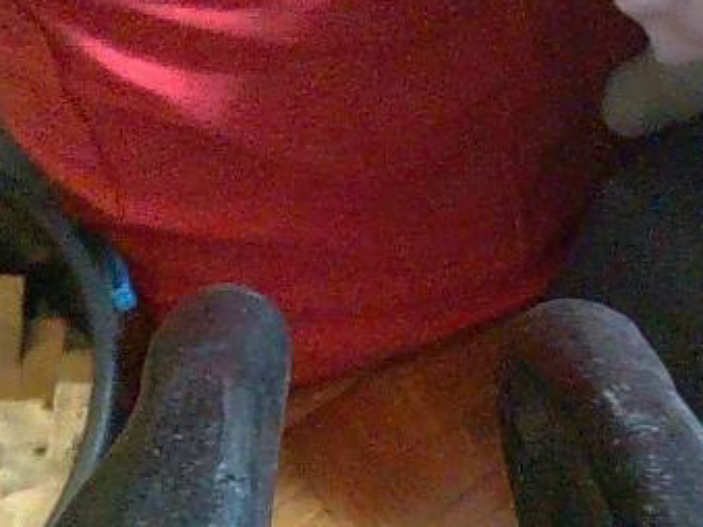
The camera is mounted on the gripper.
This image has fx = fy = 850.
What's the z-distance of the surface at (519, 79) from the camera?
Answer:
49.8 cm
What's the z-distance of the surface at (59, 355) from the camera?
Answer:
54.6 cm
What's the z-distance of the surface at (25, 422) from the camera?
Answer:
53.1 cm
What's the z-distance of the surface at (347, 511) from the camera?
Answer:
64.4 cm
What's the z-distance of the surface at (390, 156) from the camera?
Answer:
47.6 cm
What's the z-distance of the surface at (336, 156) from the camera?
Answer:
45.3 cm
